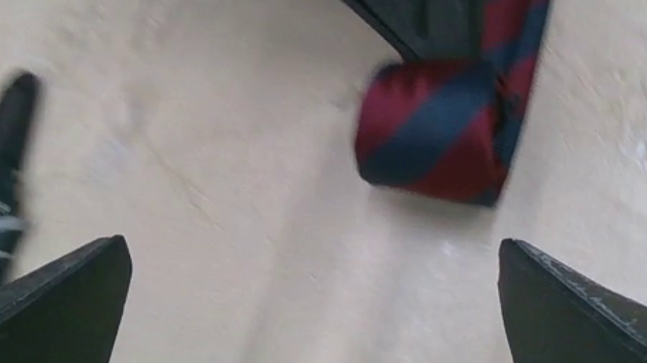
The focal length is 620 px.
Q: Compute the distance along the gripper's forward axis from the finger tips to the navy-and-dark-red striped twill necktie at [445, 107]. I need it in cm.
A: 7.1 centimeters
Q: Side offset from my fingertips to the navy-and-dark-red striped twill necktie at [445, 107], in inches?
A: right by 1.7 inches
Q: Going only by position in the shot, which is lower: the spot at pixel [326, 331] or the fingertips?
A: the spot at pixel [326, 331]
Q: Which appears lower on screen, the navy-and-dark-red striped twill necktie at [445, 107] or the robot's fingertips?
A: the robot's fingertips
